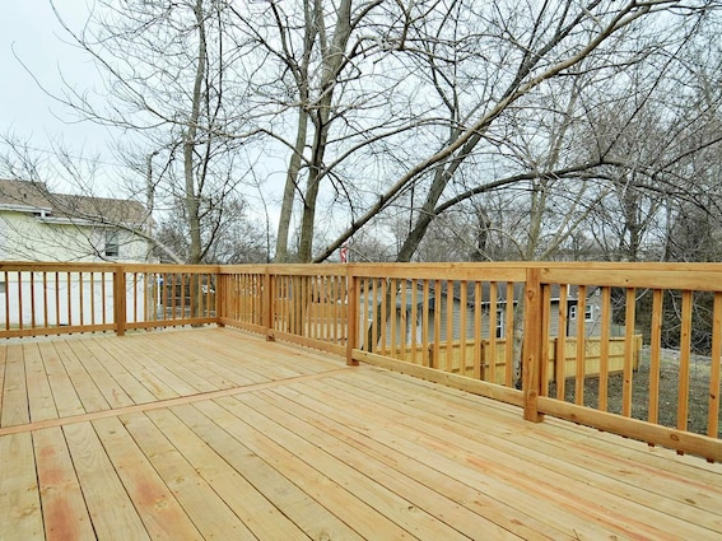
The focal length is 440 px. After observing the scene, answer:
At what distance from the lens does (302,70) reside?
5462 mm

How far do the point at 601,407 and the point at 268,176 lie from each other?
6.39 m

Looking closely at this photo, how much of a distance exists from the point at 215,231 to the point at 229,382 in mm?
5592

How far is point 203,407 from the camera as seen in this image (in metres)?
2.71

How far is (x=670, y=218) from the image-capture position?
17.5 feet

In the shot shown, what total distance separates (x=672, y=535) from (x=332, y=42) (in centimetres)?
586

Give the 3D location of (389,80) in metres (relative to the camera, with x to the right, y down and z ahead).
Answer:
(0.36, -2.41, 5.55)

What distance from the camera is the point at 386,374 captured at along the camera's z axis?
11.8ft

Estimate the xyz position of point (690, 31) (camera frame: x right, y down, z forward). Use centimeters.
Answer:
(333, -242, 436)

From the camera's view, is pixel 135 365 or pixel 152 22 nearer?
pixel 135 365

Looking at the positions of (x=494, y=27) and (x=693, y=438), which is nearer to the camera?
(x=693, y=438)

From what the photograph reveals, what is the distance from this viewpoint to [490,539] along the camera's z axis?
138 centimetres

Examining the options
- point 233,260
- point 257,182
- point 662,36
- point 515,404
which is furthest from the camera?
point 233,260

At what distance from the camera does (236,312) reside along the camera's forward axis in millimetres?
5899

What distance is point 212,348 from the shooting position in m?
4.69

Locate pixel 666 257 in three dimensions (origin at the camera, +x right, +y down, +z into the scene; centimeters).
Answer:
(388, -16, 548)

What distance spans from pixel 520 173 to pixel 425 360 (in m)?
4.13

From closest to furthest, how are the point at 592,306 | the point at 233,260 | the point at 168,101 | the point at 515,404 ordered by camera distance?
the point at 515,404 < the point at 168,101 < the point at 233,260 < the point at 592,306

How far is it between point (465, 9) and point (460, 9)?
0.20ft

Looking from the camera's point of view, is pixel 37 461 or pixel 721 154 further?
pixel 721 154

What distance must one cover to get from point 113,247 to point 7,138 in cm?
255

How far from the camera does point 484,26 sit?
5.23m

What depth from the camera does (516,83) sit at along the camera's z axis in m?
5.50
